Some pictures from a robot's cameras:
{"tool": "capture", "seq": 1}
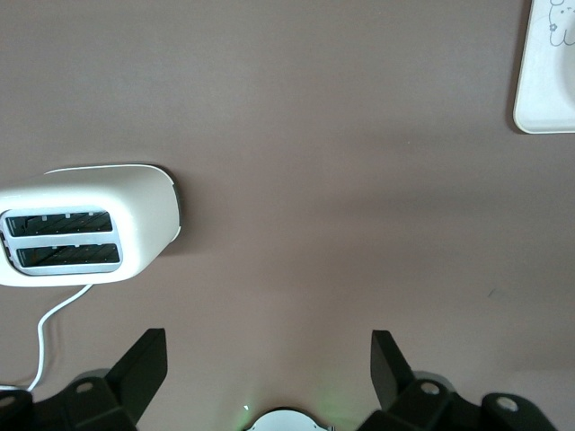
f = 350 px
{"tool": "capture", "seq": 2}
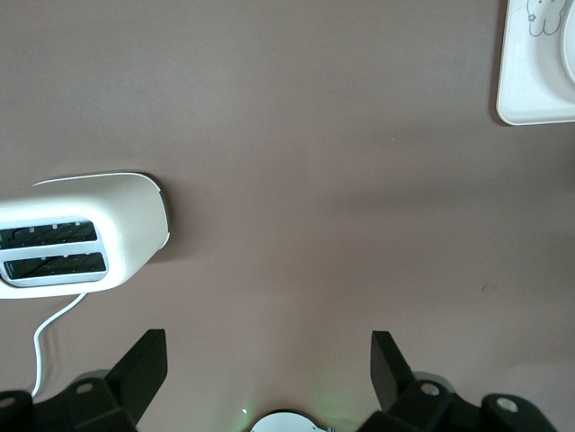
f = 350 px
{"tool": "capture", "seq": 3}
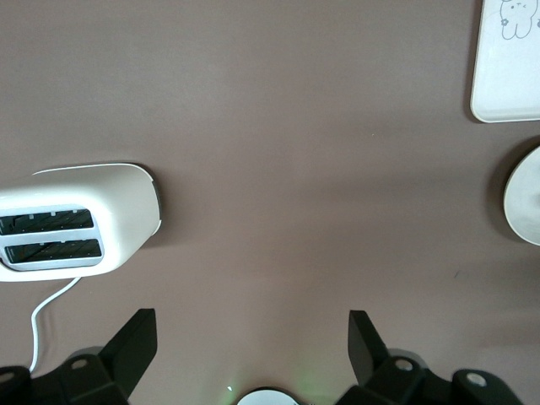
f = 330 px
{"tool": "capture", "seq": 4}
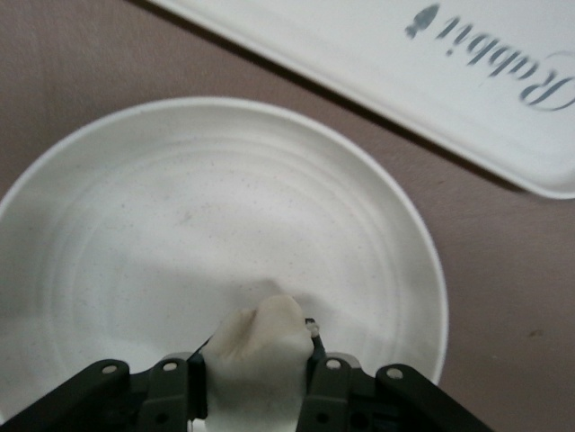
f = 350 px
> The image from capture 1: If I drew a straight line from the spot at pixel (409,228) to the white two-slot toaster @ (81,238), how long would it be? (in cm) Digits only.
48.7
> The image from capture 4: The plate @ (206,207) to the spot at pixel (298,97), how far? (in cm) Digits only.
6.4
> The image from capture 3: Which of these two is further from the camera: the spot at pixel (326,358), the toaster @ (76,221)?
spot at pixel (326,358)
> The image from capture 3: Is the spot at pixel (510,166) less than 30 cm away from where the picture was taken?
No.
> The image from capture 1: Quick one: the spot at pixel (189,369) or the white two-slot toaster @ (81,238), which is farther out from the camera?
spot at pixel (189,369)
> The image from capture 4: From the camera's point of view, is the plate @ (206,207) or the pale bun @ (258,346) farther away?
plate
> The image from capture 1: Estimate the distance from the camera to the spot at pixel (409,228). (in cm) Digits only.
58.5
